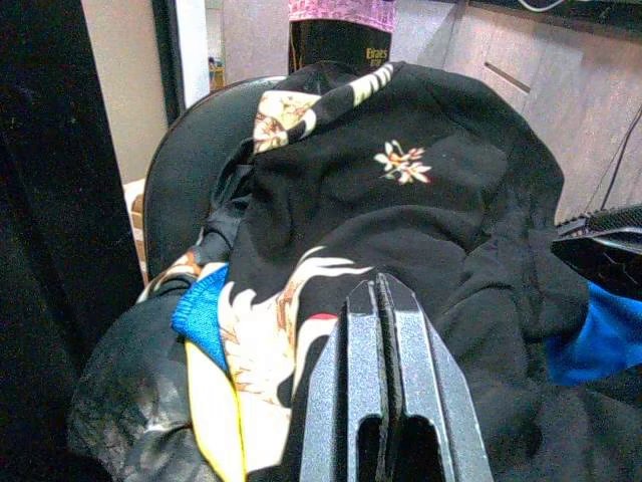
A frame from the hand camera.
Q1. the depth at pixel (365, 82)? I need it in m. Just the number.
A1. 0.30

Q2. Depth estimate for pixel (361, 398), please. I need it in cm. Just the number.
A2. 7

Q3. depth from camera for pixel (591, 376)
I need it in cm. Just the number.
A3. 22

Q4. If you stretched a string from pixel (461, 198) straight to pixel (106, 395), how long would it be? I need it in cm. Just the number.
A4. 25

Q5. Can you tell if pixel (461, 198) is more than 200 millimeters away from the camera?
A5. Yes.

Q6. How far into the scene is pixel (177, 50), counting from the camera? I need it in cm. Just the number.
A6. 95

